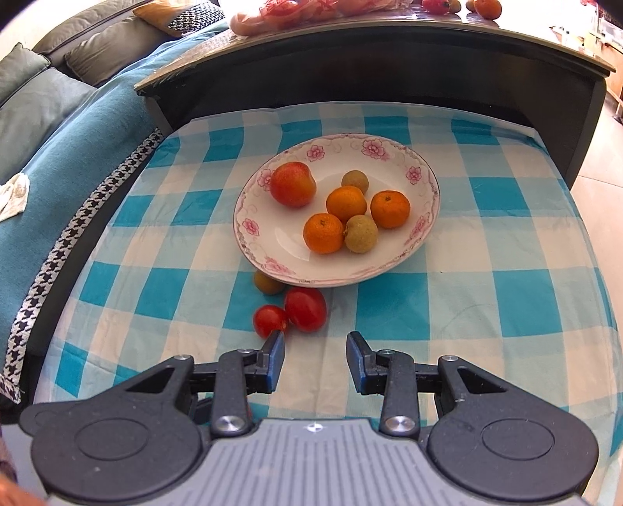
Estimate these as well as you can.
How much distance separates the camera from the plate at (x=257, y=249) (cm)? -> The camera sees the plate at (x=257, y=249) at a depth of 24.1 centimeters.
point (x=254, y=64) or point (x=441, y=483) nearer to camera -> Checking point (x=254, y=64) against point (x=441, y=483), the one with less depth is point (x=441, y=483).
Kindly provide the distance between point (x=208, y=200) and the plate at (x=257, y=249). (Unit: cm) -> Between point (x=208, y=200) and the plate at (x=257, y=249), the distance is 13.2 centimeters.
